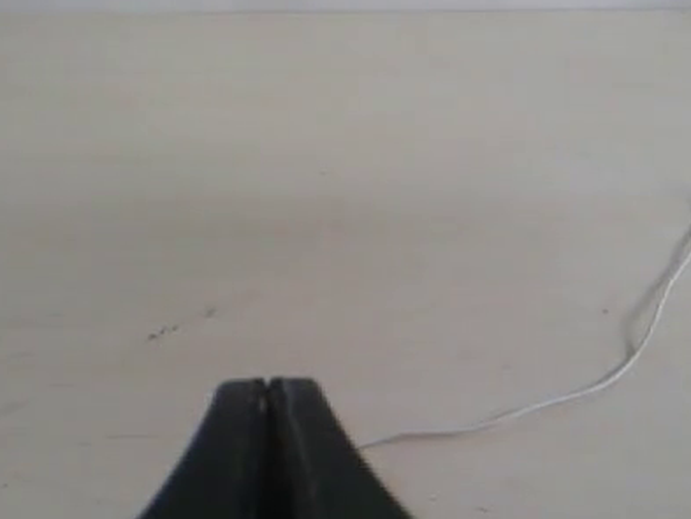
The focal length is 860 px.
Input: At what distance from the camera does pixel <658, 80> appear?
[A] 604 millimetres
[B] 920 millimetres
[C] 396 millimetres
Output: [A] 604 millimetres
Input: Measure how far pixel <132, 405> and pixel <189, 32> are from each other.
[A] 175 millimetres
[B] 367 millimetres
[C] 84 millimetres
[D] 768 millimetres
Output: [B] 367 millimetres
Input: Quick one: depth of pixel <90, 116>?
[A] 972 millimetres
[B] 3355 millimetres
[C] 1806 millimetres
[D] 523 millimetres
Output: [D] 523 millimetres
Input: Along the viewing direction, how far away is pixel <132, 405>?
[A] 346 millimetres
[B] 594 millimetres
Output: [A] 346 millimetres
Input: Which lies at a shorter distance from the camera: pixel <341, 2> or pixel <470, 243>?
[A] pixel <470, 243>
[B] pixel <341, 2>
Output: [A] pixel <470, 243>
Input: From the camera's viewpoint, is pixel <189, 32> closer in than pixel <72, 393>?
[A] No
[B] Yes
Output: [A] No
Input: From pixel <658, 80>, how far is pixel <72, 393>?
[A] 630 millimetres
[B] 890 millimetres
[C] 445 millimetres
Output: [C] 445 millimetres
